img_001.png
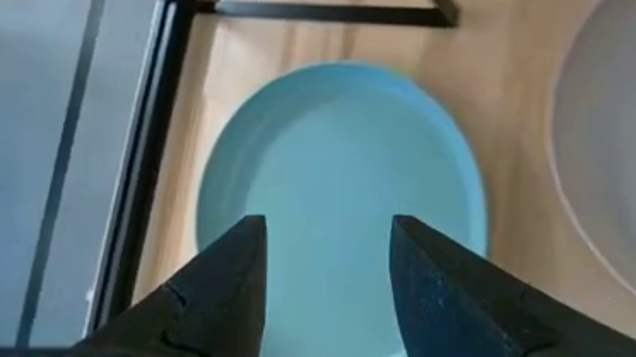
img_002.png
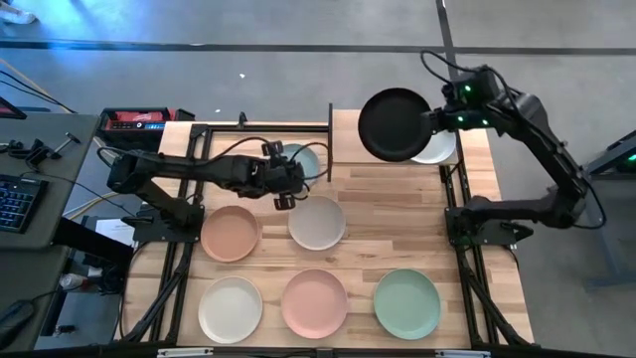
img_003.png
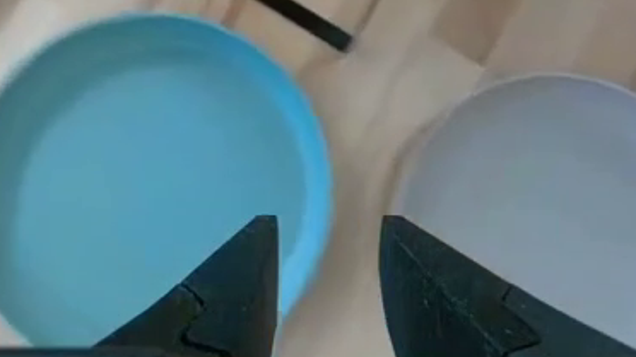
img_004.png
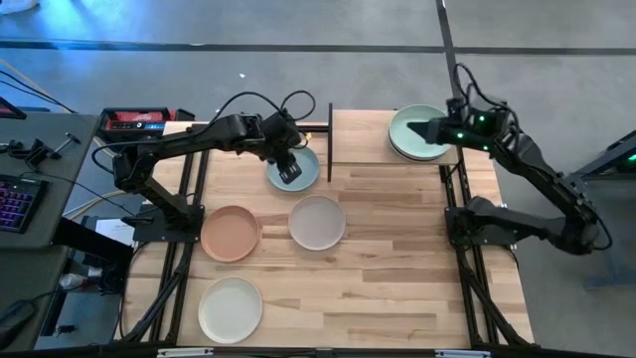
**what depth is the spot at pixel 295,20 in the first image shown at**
approximately 14.4 inches

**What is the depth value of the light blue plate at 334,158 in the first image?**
approximately 13.3 inches

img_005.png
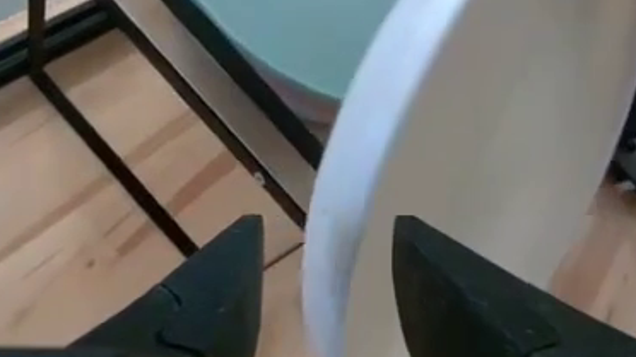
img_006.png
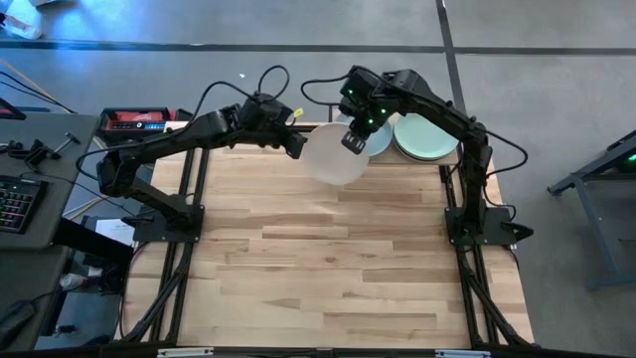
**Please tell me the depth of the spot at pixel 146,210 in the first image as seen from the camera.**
approximately 16.2 inches

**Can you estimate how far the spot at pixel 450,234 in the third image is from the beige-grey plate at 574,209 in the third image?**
approximately 2.9 inches

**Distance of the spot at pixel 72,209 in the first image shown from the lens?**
approximately 69.8 inches

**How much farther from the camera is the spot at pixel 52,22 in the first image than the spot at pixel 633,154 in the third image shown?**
62.9 inches

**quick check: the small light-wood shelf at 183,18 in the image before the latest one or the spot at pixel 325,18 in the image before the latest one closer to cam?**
the small light-wood shelf at 183,18 in the image before the latest one

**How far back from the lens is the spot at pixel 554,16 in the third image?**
approximately 13.0 inches

